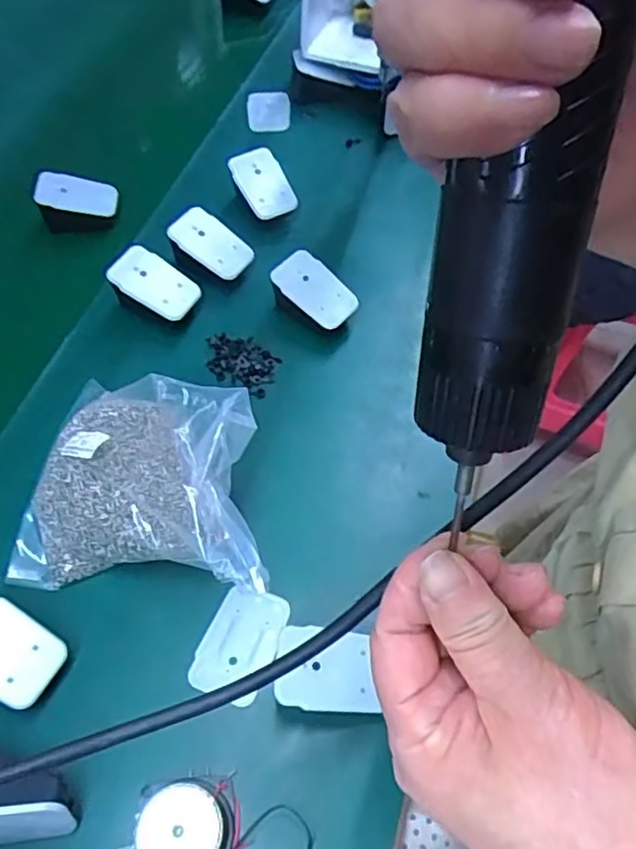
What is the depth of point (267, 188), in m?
0.622
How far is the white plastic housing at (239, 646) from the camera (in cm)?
42.1
